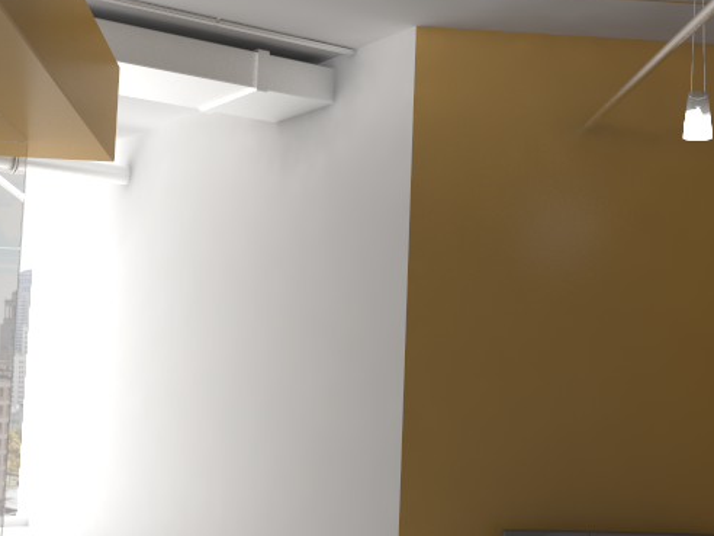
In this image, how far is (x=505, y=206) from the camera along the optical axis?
383 inches

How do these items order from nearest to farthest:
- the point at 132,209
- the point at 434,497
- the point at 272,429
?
the point at 434,497 → the point at 272,429 → the point at 132,209

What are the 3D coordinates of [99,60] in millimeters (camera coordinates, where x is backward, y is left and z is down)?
(-8496, 1679, -1355)

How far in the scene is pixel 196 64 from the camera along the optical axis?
10106 millimetres

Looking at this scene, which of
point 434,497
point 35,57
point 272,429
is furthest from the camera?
point 272,429

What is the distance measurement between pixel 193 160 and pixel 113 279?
7.17 ft

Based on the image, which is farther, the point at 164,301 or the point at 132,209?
the point at 132,209

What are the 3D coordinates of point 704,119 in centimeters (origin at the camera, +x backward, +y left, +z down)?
(-764, -208, -89)

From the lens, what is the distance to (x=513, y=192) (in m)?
9.74

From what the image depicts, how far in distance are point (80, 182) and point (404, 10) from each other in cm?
720

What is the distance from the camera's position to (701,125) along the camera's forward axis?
7.63 m

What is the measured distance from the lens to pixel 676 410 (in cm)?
962

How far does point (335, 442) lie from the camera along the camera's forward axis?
10264 millimetres

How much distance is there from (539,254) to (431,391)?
1316 mm

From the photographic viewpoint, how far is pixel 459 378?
9.57m

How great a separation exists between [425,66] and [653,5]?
177 centimetres

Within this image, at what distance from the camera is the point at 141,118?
44.2 ft

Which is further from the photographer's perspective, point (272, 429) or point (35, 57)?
point (272, 429)

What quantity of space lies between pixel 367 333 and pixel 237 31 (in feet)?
8.49

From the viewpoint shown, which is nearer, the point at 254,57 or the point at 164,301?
the point at 254,57

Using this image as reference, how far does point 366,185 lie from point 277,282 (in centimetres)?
153

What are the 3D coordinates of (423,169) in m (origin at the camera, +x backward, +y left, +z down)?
(-9.72, -0.50, -0.75)

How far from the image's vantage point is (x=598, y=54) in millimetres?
9886
